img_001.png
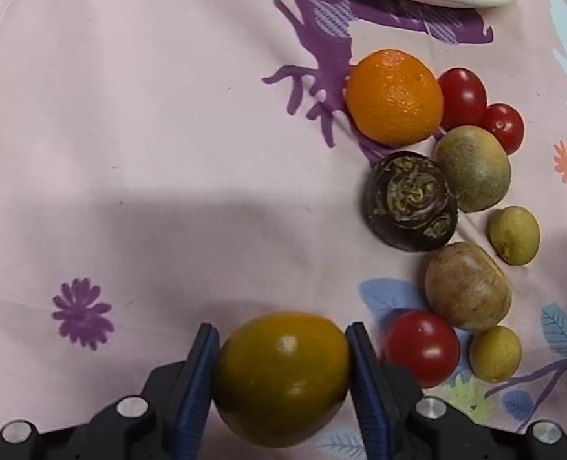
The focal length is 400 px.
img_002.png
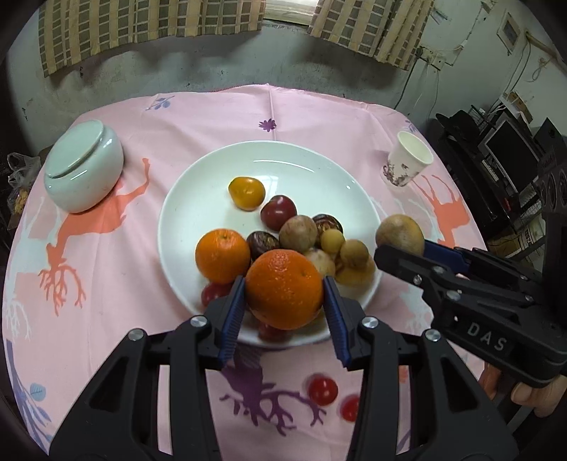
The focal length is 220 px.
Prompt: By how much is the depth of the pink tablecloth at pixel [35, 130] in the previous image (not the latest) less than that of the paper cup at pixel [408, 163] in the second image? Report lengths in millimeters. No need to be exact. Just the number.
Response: 137

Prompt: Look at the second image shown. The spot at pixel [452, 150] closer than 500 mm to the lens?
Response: No.

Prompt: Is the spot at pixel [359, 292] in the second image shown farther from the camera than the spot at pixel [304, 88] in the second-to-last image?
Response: Yes.

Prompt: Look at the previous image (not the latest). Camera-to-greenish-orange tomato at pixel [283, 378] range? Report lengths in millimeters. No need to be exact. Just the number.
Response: 95

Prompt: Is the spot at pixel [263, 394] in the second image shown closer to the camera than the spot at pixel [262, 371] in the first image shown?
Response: No.

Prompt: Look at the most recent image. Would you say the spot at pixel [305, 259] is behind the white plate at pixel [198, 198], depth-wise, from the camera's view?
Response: No.

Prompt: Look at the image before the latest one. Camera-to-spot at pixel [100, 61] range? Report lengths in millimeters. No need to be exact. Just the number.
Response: 161

